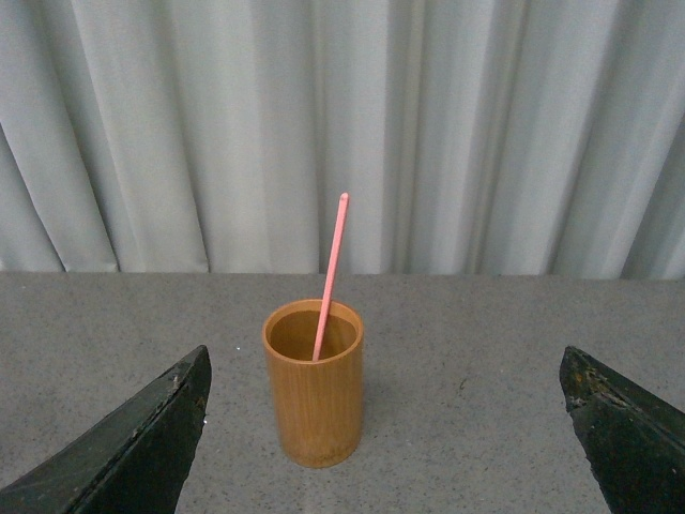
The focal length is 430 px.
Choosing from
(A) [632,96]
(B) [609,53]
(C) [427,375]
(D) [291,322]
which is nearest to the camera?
(D) [291,322]

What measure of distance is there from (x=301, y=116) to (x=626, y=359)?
495 millimetres

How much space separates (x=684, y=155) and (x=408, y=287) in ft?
1.399

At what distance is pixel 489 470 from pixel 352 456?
122 mm

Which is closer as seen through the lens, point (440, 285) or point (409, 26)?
point (409, 26)

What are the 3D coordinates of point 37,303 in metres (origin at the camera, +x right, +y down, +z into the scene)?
(-0.425, 0.058, 0.589)

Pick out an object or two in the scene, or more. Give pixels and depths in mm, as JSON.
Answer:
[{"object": "holder", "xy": [313, 381], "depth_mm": 322}, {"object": "chopstick", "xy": [329, 276], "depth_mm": 369}]

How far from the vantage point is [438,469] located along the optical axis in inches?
14.84

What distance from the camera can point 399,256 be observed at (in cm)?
68.4

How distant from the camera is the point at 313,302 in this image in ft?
1.251

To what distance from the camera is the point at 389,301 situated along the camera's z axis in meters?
0.600

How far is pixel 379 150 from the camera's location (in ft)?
1.860

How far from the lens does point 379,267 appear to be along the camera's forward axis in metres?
0.659

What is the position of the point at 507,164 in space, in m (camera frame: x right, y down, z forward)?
(0.243, -0.143, 0.623)

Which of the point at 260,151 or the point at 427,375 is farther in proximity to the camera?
the point at 260,151

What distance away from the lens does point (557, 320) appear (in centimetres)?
56.4

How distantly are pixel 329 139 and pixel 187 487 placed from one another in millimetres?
443

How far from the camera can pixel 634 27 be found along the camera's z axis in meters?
0.522
